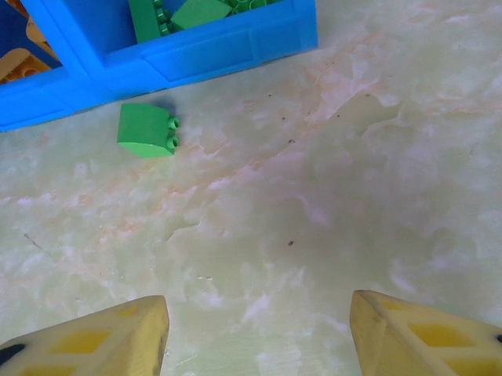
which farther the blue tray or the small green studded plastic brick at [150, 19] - the small green studded plastic brick
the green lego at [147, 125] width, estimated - 4.0 cm
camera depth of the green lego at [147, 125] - 22.2 cm
